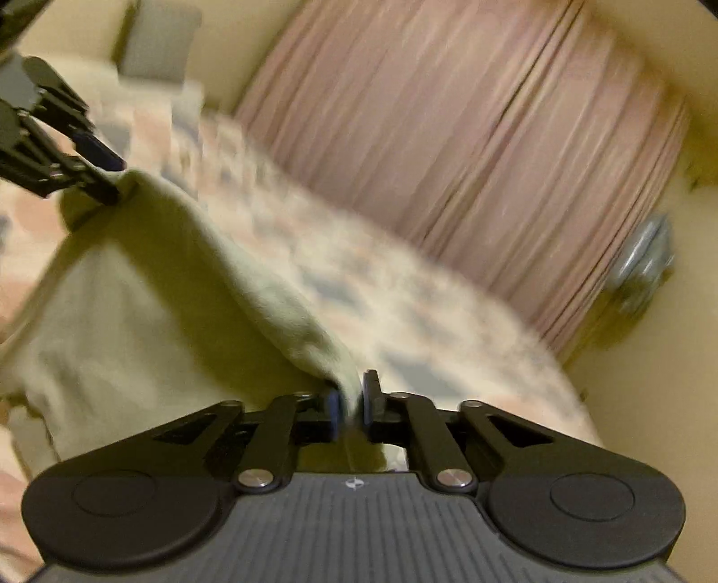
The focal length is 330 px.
the surface at x=190, y=66 depth (from camera) (feet): 4.1
the surface at x=289, y=70 depth from viewpoint (feet): 5.5
depth at the surface at x=455, y=308 (feet): 3.9
